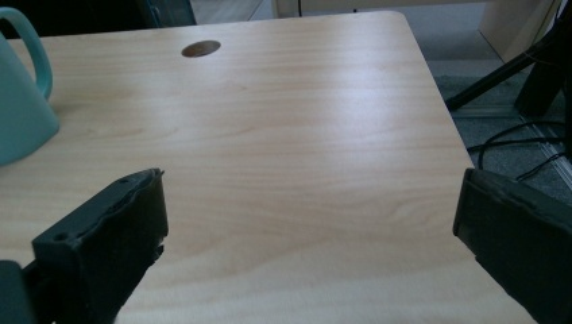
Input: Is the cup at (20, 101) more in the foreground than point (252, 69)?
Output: yes
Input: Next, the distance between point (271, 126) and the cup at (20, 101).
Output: 20.0cm
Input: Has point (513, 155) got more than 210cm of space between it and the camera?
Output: no
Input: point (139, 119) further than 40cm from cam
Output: no
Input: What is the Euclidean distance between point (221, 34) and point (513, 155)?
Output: 111.3cm
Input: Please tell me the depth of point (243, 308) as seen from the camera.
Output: 13.6cm
